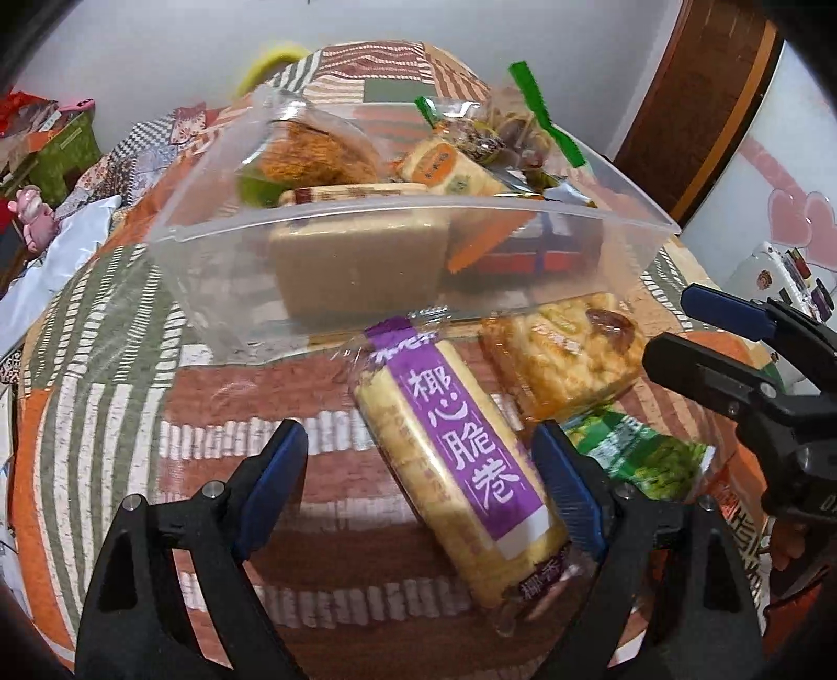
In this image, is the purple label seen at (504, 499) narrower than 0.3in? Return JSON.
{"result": false}

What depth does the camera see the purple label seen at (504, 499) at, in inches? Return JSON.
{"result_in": 3.5}

